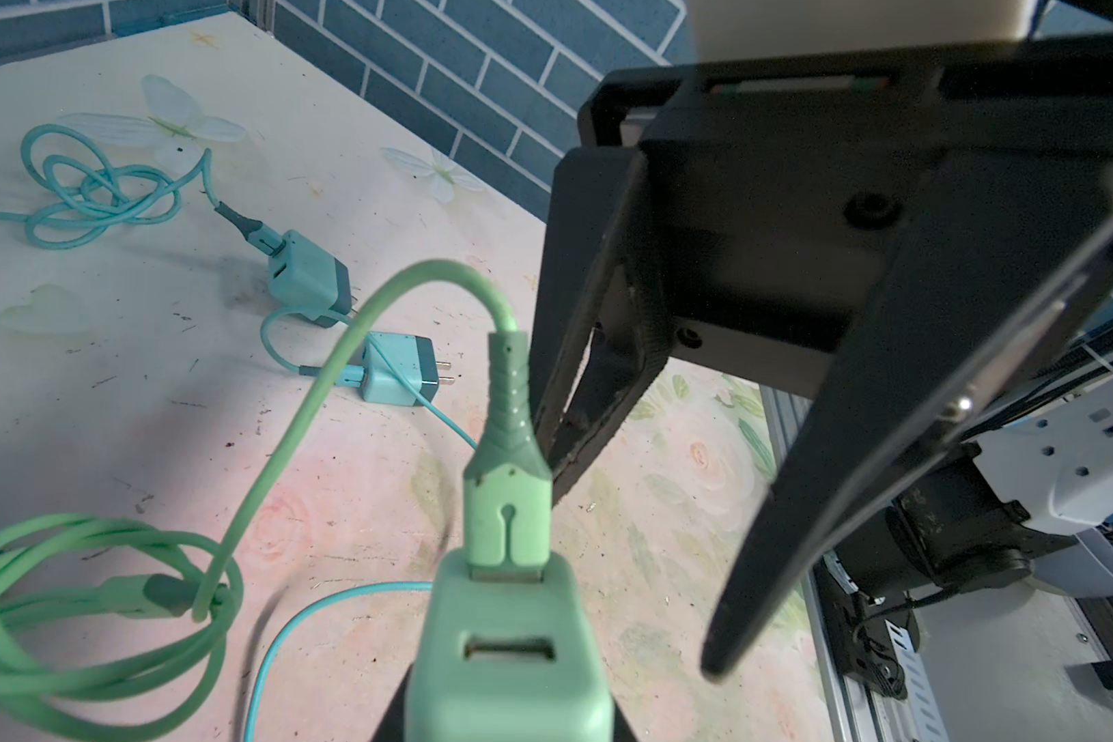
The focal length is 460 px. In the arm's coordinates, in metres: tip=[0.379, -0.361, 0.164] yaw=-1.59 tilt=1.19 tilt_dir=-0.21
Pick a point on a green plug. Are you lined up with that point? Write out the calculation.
Green plug: pixel (508, 474)
Spot straight below the gripper: (493, 679)
Offset right in the image ≈ -0.016 m, after correcting for the viewing angle (in raw pixels, the point is right of the landing spot)
Offset up in the image ≈ 0.018 m
Image right, in the arm's axes = (cos(yaw), sin(yaw)) = (cos(-1.59), sin(-1.59)) = (-0.019, -1.000)
Image up, in the arm's axes = (-sin(yaw), cos(yaw)) = (1.000, -0.019)
Move = offset right * image right + offset up * image up = -0.016 * (-0.019, -1.000) + 0.018 * (1.000, -0.019) = (0.018, 0.016) m
Goal = tip + move = (0.379, -0.361) + (0.018, 0.016) = (0.397, -0.345) m
Length of the move = sqrt(0.018^2 + 0.016^2) = 0.024 m
Lined up (within 0.02 m)? 0.024 >= 0.02, so no
